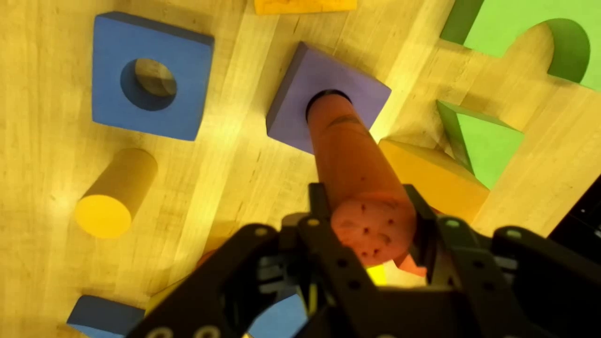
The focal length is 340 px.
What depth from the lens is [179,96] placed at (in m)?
0.250

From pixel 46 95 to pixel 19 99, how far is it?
0.070 feet

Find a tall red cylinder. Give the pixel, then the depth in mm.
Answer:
(345,141), 177 mm

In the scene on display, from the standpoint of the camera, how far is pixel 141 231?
1.132ft

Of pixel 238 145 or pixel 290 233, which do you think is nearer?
pixel 290 233

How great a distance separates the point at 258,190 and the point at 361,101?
0.136 meters

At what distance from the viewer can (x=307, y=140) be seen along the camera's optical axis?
276 mm

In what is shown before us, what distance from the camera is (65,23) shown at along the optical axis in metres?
0.251

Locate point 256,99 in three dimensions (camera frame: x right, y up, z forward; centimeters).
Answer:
(-3.8, 6.0, 29.6)

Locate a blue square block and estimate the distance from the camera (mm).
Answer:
(151,78), 276 mm

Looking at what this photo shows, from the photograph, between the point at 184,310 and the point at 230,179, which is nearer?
the point at 184,310

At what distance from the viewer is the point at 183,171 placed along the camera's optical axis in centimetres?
31.9

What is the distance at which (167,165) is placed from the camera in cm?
31.5

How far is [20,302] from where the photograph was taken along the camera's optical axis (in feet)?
1.207

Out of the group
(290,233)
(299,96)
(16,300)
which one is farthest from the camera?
(16,300)

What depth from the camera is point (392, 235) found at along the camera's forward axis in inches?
5.52

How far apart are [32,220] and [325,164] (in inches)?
12.20

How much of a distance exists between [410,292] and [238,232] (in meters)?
0.058

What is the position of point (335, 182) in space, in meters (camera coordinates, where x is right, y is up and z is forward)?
(0.015, -0.006, 0.149)
